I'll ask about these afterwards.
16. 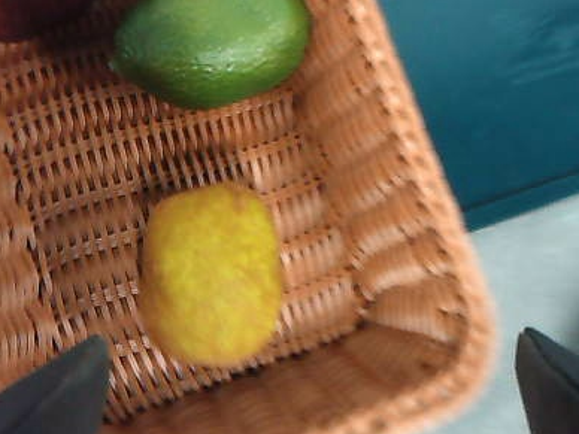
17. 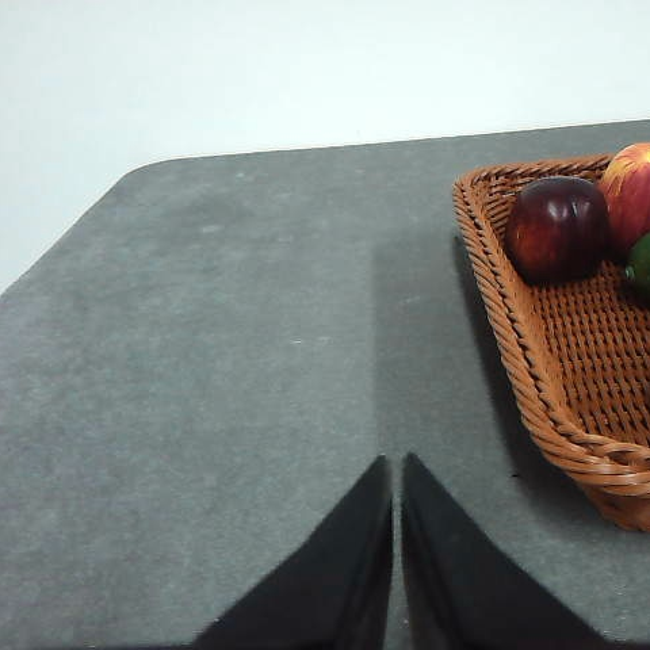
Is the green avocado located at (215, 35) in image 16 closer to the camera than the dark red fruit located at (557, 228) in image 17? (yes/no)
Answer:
Yes.
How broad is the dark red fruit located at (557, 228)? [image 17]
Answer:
Roughly 6.2cm.
